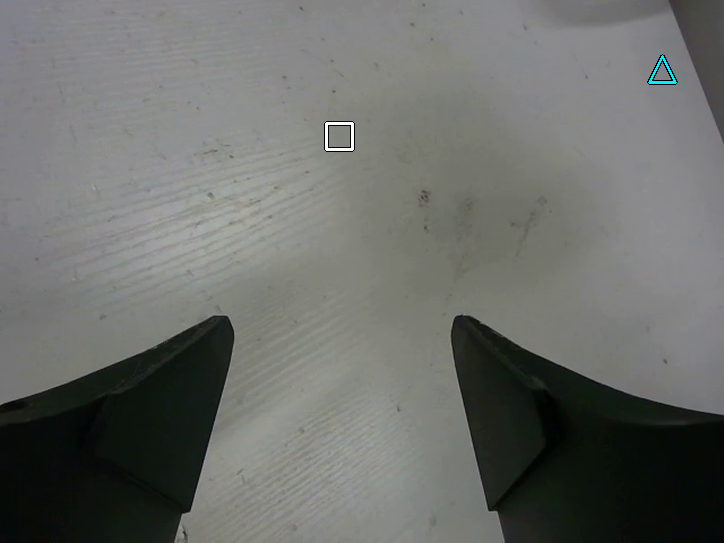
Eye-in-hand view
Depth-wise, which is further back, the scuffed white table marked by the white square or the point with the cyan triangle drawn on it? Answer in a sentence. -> Comparing how far the scuffed white table marked by the white square and the point with the cyan triangle drawn on it are from the camera, the farther is the point with the cyan triangle drawn on it.
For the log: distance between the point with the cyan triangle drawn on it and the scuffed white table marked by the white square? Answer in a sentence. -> From the point with the cyan triangle drawn on it to the scuffed white table marked by the white square it is 35.1 centimetres.
